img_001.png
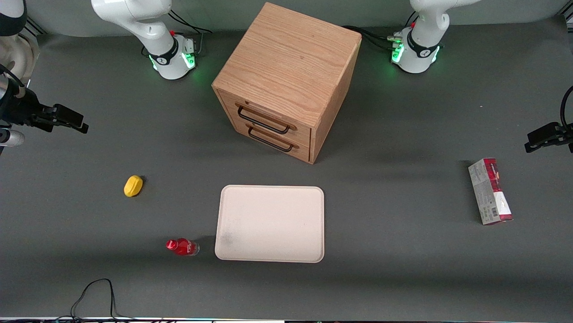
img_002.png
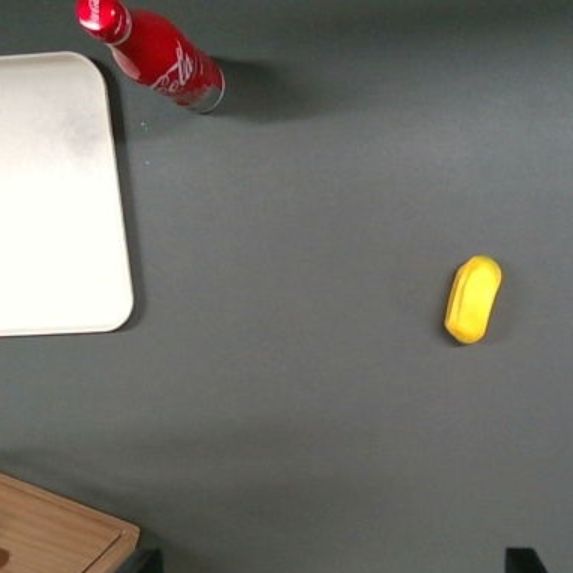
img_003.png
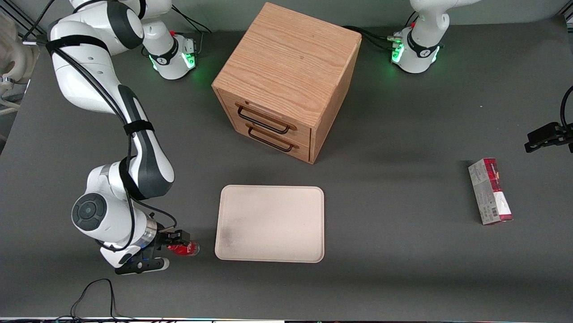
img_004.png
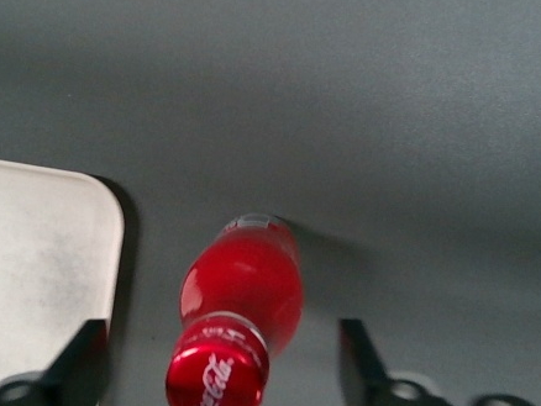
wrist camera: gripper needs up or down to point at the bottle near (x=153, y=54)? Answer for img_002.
Up from the camera's view.

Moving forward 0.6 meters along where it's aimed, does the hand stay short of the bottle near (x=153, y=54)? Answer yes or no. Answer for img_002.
No.

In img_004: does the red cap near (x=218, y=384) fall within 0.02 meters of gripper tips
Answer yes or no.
No.

